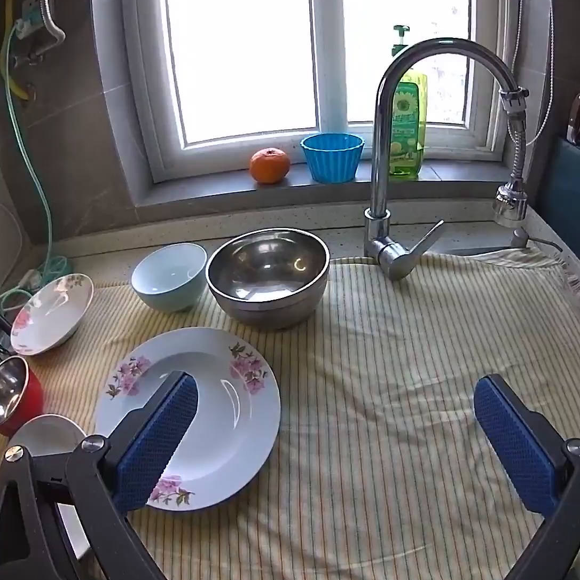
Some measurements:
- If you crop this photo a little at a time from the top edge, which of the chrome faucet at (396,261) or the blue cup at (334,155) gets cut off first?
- The blue cup.
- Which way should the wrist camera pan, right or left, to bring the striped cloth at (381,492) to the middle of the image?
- Right.
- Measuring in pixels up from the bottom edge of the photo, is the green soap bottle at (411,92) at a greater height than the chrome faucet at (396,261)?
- Yes.
